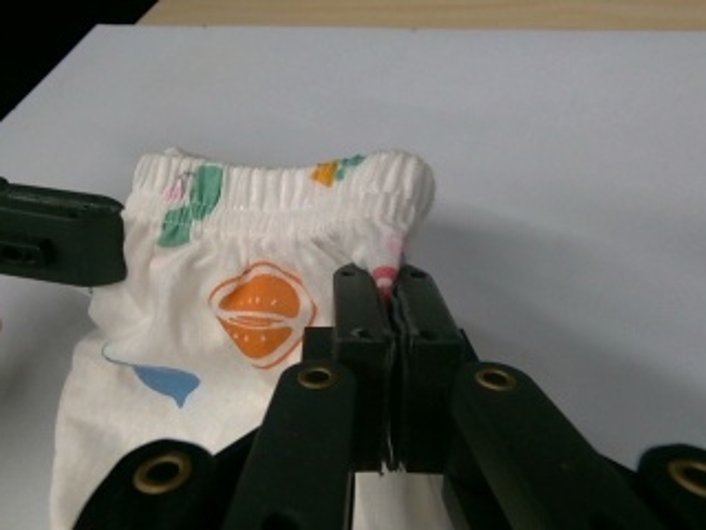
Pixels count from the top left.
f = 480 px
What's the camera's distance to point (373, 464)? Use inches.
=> The camera is 3 inches from point (373, 464).
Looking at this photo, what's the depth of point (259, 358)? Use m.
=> Looks like 0.12 meters.
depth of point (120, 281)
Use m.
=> It's roughly 0.14 meters from the lens.
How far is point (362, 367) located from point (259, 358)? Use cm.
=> I'd say 6 centimeters.
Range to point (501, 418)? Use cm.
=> 6 centimeters.
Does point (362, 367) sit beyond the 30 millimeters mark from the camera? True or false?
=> true
